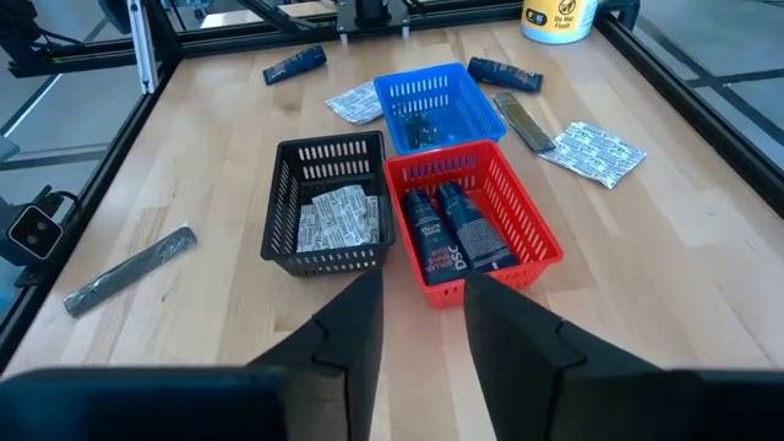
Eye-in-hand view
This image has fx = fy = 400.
How far away along the pointing direction is the red basket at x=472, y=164 from the gripper fingertips? -> 30.4 cm
Camera view: the red basket left or right of the gripper? -> right
